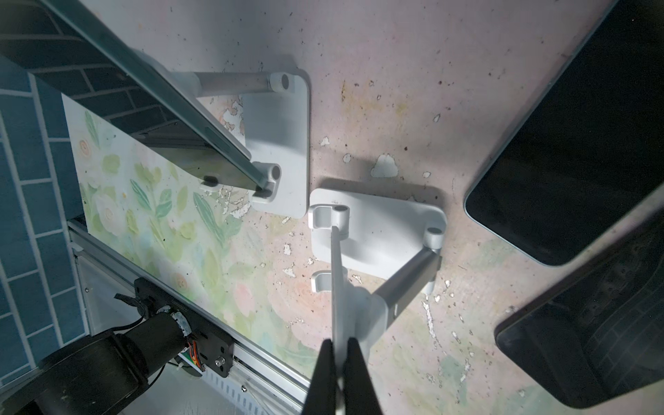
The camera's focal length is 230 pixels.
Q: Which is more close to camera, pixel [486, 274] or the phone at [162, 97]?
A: The phone at [162, 97].
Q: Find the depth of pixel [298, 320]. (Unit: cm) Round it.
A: About 26 centimetres.
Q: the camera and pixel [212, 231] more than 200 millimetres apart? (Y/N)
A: Y.
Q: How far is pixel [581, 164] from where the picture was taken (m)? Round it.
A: About 0.13 metres.
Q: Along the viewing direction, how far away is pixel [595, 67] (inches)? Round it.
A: About 5 inches.
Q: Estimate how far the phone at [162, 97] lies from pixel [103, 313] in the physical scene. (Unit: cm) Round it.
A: About 60 centimetres.
